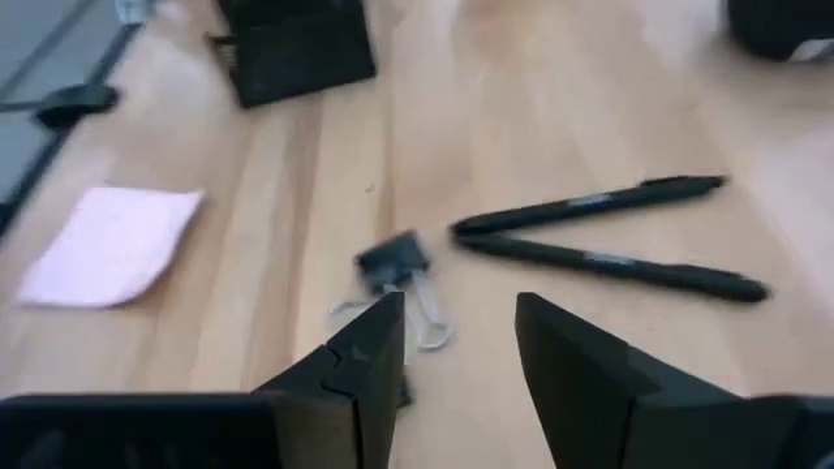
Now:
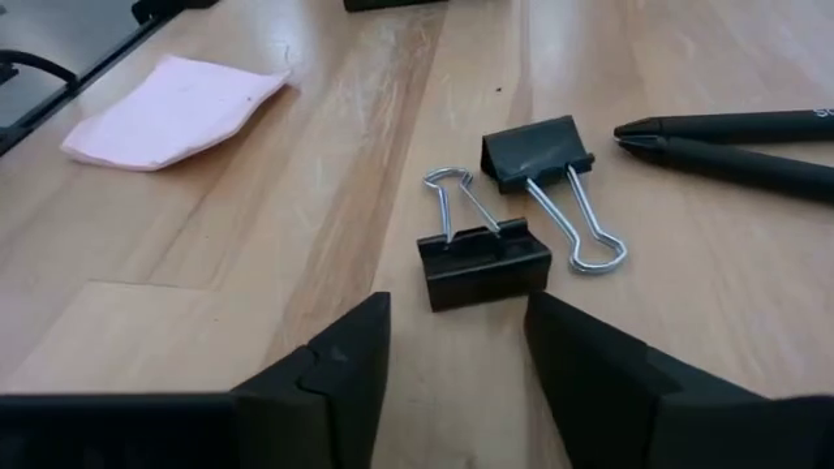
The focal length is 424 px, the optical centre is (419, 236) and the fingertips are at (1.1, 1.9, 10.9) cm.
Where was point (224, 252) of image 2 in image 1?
[181, 373]
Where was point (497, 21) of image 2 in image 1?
[365, 115]
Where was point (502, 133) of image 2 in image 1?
[368, 250]
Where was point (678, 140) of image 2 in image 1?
[488, 235]
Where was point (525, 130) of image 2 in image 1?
[384, 246]
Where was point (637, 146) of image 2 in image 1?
[462, 242]
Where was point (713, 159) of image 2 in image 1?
[509, 250]
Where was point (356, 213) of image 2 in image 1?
[271, 330]
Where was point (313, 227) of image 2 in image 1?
[242, 342]
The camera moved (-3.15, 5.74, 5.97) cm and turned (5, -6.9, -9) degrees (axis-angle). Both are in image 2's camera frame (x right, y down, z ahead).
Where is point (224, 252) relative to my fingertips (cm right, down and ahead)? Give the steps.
Match in image 1: (181, 373)
Lens distortion: small
Without the rotation = (181, 373) rotated by (-5, 6.9, 9) degrees = (218, 371)
Shift in y = 371 − 252 = 119 px
Pixels from centre = 371 − 236 = 135 px
Depth = (focal length × move down − pixels from centre × move ahead) / shift = (424 × 5.74 − 135 × 5.97) / 119 = (2433.76 − 805.95) / 119 = 1627.81 / 119 = 13.7 cm
Right of the camera = (x − centre x) × depth / focal length = (224 − 419) × 13.7 / 424 = -6.3 cm
Down from the camera = (y − centre y) × depth / focal length = (252 − 236) × 13.7 / 424 = 0.5 cm
Offset = (right, down, depth) − fingertips = (-6.3, 0.5, 13.7) − (1.1, 1.9, 10.9) = (-7.4, -1.4, 2.8) cm
If I closed now, would that point be between the fingertips? no
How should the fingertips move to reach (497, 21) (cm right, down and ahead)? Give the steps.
Match in image 1: (365, 115)
Lens distortion: small
Without the rotation = (365, 115) rotated by (-5, 6.9, 9) degrees = (433, 152)
Shift in y = 152 − 21 = 131 px
Pixels from centre = 152 − 236 = -84 px
Depth = (focal length × move down − pixels from centre × move ahead) / shift = (424 × 5.74 − (-84) × 5.97) / 131 = (2433.76 − (-501.48)) / 131 = 2935.24 / 131 = 22.4 cm
Right of the camera = (x − centre x) × depth / focal length = (497 − 419) × 22.4 / 424 = 4.1 cm
Down from the camera = (y − centre y) × depth / focal length = (21 − 236) × 22.4 / 424 = -11.4 cm
Offset = (right, down, depth) − fingertips = (4.1, -11.4, 22.4) − (1.1, 1.9, 10.9) = (3.0, -13.3, 11.5) cm
If I closed now, would that point be between the fingertips? no
